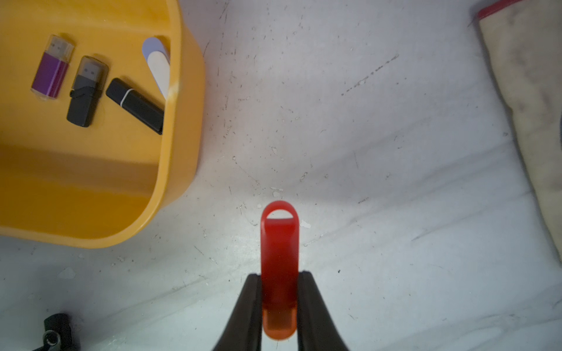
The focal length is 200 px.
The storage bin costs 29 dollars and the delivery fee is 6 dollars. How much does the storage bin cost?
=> 29 dollars
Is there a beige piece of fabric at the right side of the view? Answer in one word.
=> Yes
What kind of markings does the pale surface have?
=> It has soft grey streaks like marble, along with small dark specks and scratches.
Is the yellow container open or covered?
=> The yellow container is open at the top, so the things inside can be seen.
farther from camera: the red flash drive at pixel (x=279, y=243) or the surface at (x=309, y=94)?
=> The surface at (x=309, y=94)
